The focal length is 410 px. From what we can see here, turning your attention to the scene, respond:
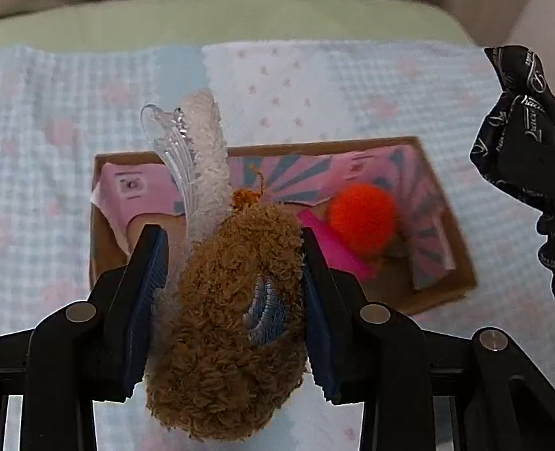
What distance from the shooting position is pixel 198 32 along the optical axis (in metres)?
0.619

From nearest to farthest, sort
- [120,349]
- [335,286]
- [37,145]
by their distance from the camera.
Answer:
[120,349] → [335,286] → [37,145]

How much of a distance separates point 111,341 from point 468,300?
487 millimetres

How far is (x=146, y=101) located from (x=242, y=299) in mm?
494

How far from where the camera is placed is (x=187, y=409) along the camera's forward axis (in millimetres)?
93

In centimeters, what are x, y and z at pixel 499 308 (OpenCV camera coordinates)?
(29.2, 12.2, 47.1)

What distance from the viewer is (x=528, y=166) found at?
0.147 m

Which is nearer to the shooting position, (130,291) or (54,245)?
(130,291)

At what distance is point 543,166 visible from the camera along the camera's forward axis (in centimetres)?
14.2

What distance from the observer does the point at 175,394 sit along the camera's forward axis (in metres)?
0.092

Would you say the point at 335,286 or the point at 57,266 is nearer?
the point at 335,286

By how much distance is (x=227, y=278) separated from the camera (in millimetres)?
99

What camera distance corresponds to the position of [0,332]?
33.9 cm

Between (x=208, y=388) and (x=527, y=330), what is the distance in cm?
52.2

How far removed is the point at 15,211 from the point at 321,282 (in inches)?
17.27

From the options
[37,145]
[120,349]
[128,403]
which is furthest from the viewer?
[37,145]

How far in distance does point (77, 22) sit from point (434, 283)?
653 mm

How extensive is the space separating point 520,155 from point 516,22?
0.854 m

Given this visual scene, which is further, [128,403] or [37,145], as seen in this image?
[37,145]

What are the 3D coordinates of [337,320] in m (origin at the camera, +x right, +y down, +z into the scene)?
(0.013, 0.020, 0.084)

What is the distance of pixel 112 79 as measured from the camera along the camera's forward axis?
0.528 m

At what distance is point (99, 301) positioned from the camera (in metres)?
0.082

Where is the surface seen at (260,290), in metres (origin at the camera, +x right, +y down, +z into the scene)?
(-0.004, 0.016, 0.099)
